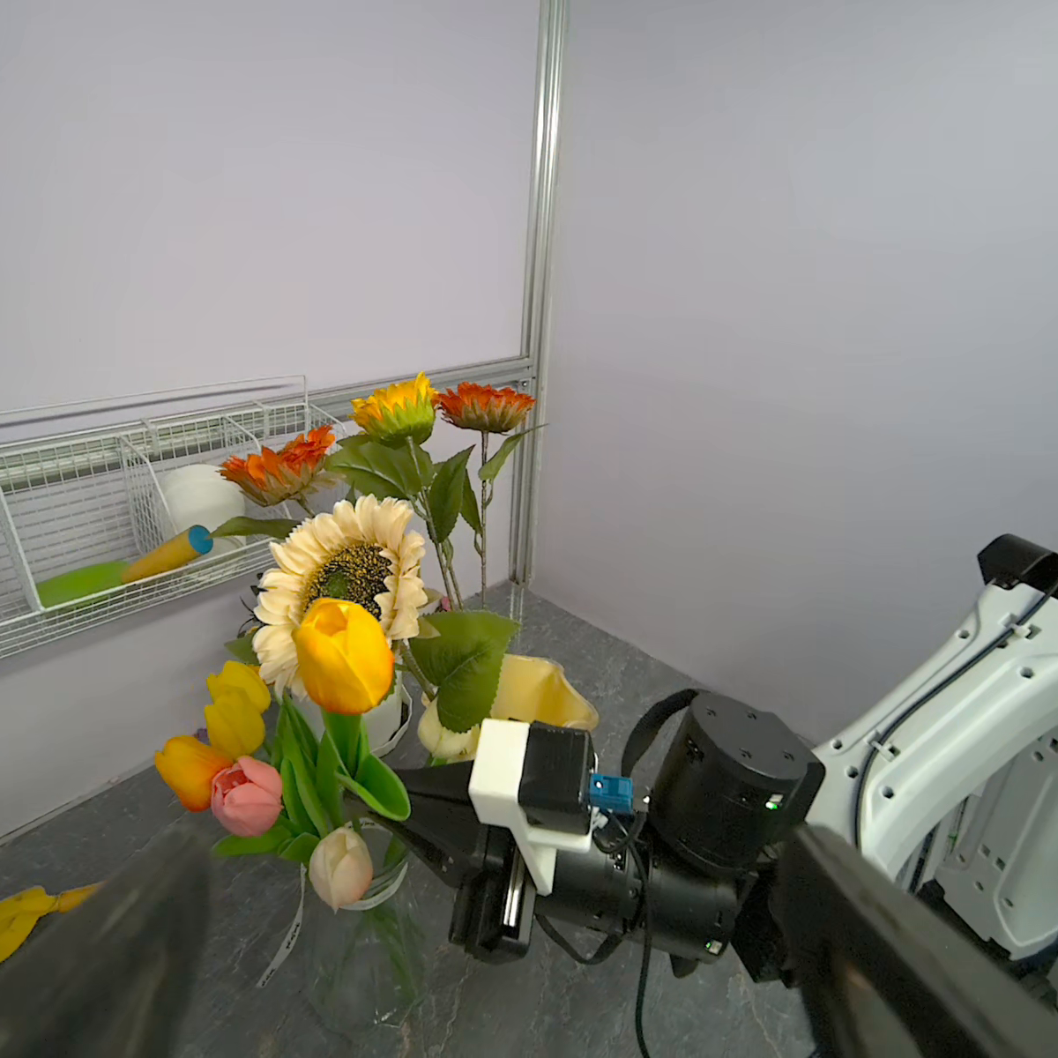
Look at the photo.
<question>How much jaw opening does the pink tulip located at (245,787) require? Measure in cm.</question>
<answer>I'd put it at 3.7 centimetres.</answer>
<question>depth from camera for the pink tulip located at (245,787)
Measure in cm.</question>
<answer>Close to 33.1 centimetres.</answer>
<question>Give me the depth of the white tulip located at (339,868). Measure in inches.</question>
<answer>It's roughly 12.6 inches from the lens.</answer>
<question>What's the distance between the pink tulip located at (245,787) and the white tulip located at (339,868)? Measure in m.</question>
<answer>approx 0.067 metres</answer>
